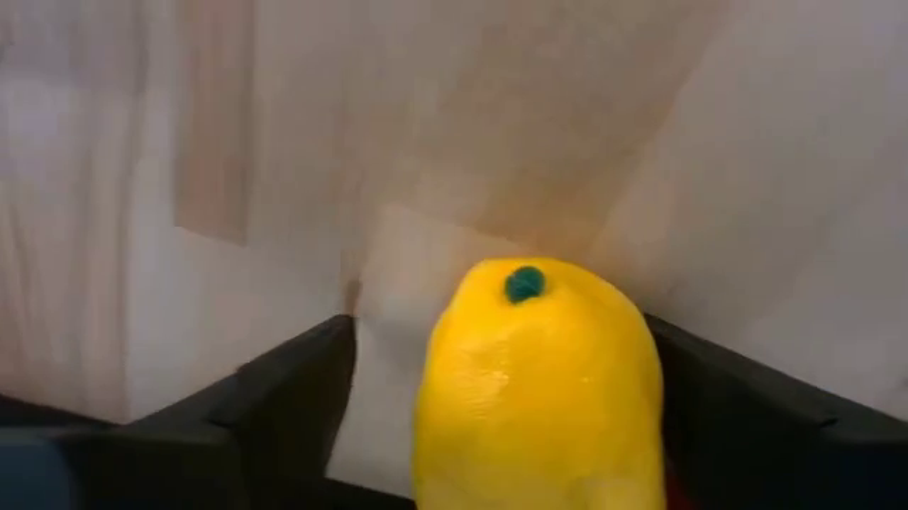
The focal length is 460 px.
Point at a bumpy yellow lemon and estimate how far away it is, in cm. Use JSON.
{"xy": [541, 403], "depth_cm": 7.2}
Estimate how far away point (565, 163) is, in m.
0.093
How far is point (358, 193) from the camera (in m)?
0.100
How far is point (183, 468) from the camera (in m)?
0.048
